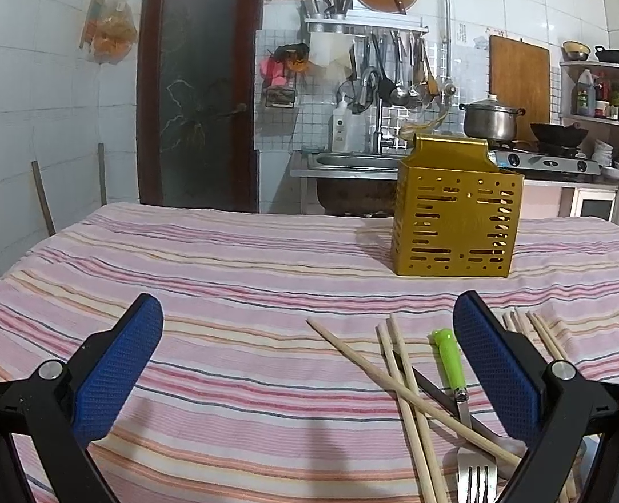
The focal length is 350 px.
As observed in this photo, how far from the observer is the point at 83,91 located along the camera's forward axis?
1.359m

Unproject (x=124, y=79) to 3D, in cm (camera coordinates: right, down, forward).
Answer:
(-97.0, -85.5, 148.8)

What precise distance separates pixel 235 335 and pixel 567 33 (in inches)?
94.66

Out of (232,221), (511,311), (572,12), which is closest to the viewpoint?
(511,311)

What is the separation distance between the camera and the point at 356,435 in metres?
0.196

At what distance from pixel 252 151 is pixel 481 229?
1.439 metres

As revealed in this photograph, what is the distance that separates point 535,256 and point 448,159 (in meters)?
0.198

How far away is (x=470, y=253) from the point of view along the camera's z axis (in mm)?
399

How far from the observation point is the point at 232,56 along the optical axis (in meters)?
1.484

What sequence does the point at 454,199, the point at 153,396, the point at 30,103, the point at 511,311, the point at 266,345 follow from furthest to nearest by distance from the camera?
the point at 30,103 > the point at 454,199 > the point at 511,311 > the point at 266,345 > the point at 153,396

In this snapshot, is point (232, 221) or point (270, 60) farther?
point (270, 60)

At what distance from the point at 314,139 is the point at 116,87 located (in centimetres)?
109.2

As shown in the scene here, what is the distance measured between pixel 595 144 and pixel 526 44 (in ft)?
2.429

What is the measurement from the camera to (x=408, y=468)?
170mm

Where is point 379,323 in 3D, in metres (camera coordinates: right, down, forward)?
(0.064, 0.067, 0.318)

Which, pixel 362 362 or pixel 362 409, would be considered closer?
pixel 362 409

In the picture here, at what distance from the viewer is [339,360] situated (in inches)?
10.50

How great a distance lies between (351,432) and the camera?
0.653 ft

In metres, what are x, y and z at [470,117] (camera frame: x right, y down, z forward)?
(0.689, -0.546, 1.307)

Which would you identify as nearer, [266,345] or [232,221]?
[266,345]

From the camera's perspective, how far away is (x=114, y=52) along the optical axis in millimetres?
1375

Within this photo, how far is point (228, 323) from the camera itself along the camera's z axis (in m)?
0.307

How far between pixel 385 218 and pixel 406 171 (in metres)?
0.225
